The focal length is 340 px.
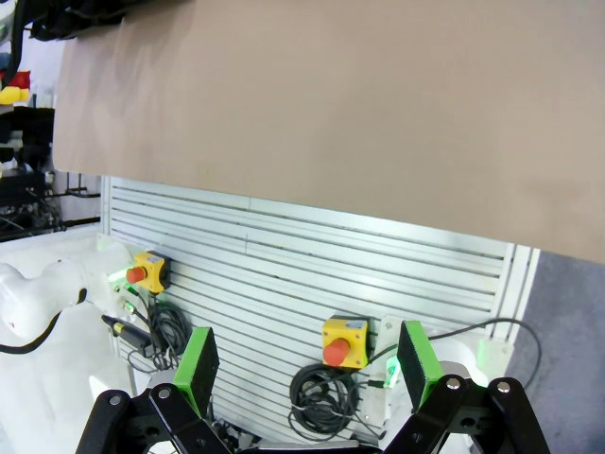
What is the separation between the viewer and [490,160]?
0.359m

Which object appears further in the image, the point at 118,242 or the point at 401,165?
the point at 118,242

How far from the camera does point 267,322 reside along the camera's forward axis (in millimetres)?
696

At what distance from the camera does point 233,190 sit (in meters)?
0.514

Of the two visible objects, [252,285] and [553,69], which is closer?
[553,69]

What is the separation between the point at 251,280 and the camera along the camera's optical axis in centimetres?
69.4

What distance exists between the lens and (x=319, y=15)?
1.352ft

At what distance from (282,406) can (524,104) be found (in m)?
0.740

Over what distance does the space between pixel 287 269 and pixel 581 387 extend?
1.483 m

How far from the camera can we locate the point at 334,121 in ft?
1.416

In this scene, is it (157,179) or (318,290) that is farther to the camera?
(318,290)

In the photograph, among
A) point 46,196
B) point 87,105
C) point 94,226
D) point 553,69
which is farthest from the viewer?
point 46,196

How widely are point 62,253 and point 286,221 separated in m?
0.786

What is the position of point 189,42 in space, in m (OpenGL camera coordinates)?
(-0.194, 0.327, -0.508)

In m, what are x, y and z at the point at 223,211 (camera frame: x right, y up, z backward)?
(-0.163, 0.044, -0.699)

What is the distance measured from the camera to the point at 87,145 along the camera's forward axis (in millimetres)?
671

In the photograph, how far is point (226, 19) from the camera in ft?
1.548

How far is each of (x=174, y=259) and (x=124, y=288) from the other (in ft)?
0.551

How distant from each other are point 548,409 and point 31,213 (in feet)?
13.198

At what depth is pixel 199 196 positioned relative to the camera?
2.367 ft

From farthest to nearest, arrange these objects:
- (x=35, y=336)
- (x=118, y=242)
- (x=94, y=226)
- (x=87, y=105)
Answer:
1. (x=94, y=226)
2. (x=118, y=242)
3. (x=87, y=105)
4. (x=35, y=336)

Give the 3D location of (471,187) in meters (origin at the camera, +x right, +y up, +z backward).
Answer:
(0.200, 0.053, -0.374)

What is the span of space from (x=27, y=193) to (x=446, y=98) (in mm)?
3203
